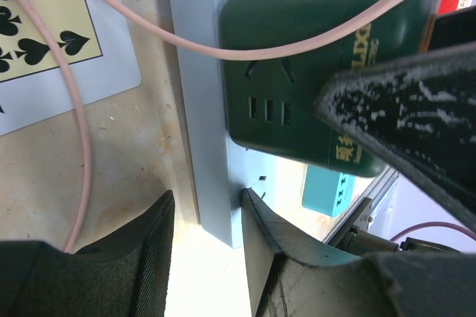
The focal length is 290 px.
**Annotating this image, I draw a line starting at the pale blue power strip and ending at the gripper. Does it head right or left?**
Left

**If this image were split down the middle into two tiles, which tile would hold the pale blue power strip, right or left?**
Right

